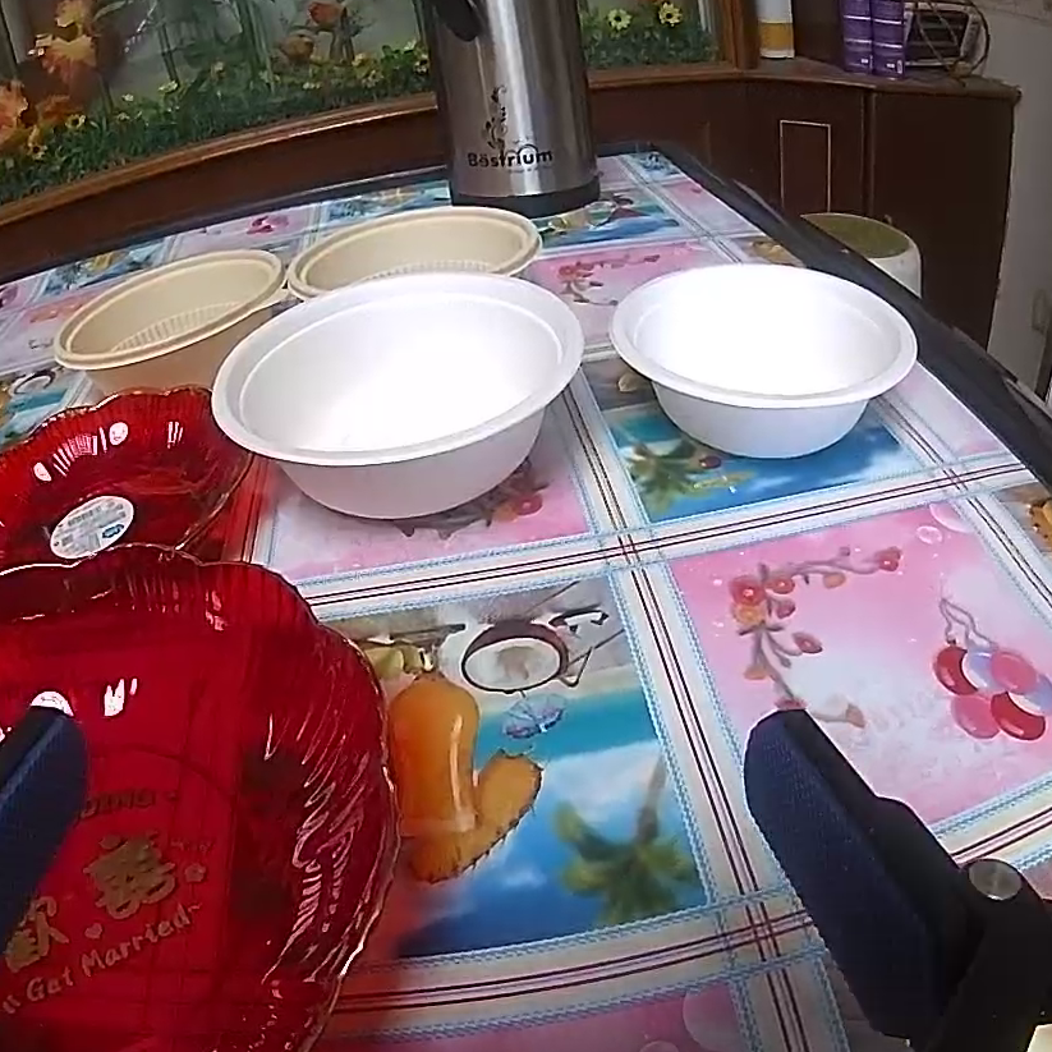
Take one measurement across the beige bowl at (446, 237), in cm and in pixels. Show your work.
Real size: about 14.7 cm
Opposite edges: (293, 261), (537, 233)
Size in the image = sqrt((537 - 293)^2 + (261 - 233)^2) = 246 px
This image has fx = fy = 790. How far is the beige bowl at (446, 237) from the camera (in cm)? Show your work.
Distance = focal length * real size / size in the image = 790 * 14.7 / 246 = 47.2 cm
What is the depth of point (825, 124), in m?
1.226
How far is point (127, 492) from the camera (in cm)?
36.2
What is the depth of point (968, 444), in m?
0.283
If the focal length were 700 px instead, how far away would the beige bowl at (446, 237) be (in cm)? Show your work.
Distance = focal length * real size / size in the image = 700 * 14.7 / 246 = 41.8 cm
